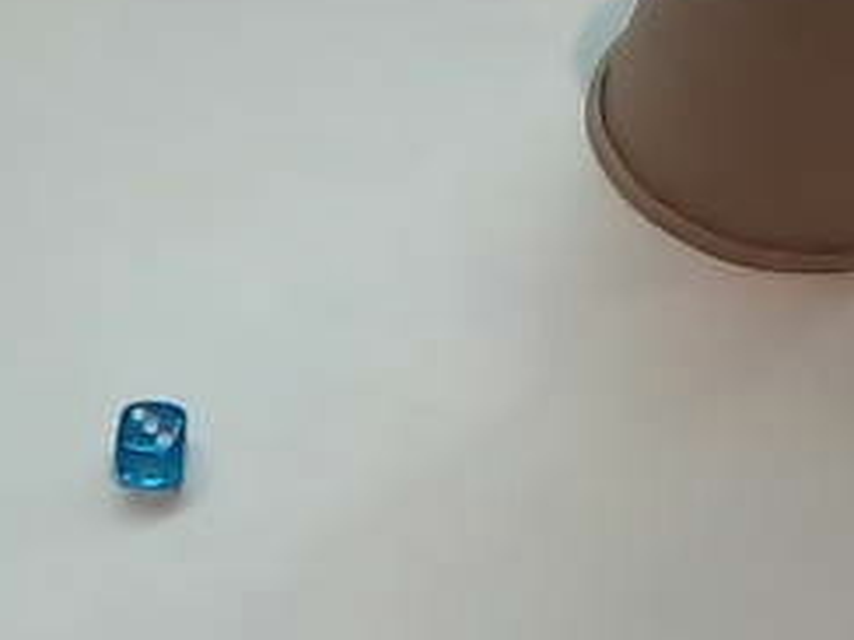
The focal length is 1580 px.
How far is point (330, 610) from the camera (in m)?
0.260
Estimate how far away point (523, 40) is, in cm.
33.4
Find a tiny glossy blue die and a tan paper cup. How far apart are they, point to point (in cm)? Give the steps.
Tiny glossy blue die: at (152, 435), depth ≈ 26.3 cm
Tan paper cup: at (789, 92), depth ≈ 27.4 cm
Gap across the image ≈ 12.4 cm
Depth gap = 27.4 - 26.3 = 1.1 cm
Straight-line distance = √(gap across the image² + depth gap²) = √(12.4² + 1.1²) = 12.4 cm
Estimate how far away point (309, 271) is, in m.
0.299
